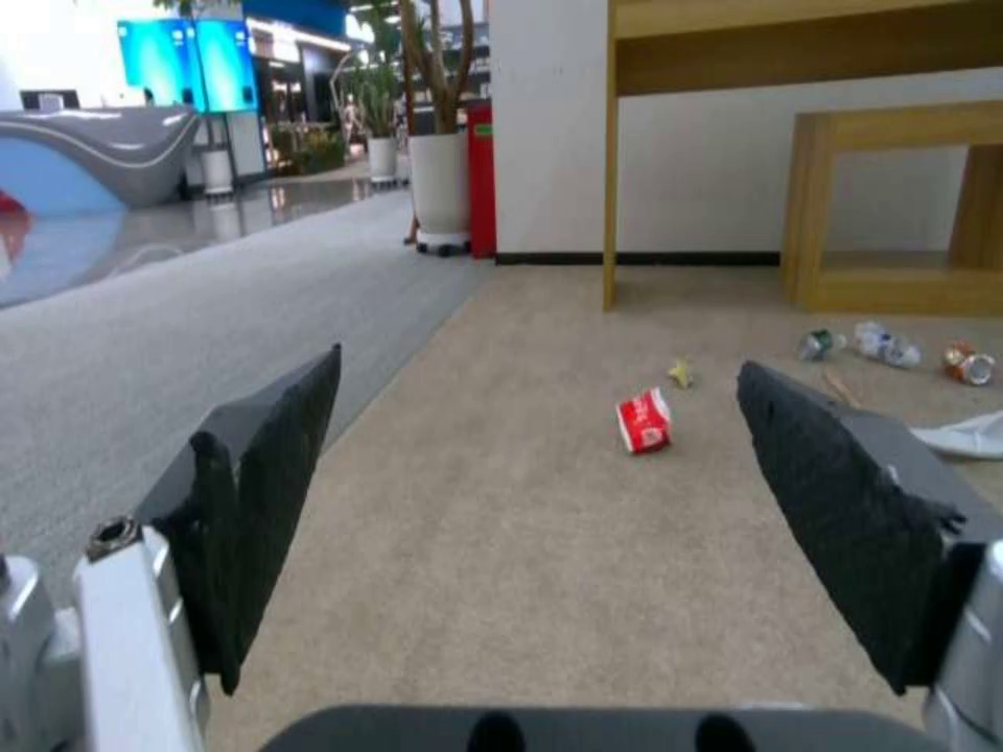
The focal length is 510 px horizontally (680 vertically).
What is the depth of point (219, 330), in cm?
187.0
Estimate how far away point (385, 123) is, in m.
6.56
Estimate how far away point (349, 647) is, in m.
0.68
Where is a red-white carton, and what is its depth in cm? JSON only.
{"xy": [645, 421], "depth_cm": 104.2}
